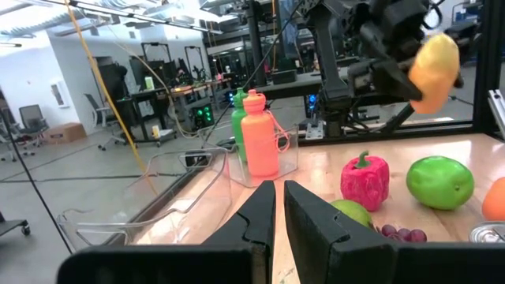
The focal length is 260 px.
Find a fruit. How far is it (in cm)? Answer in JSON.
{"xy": [435, 64], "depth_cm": 32.3}
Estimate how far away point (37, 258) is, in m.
1.839
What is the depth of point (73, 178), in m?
3.350
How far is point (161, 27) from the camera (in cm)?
519.4
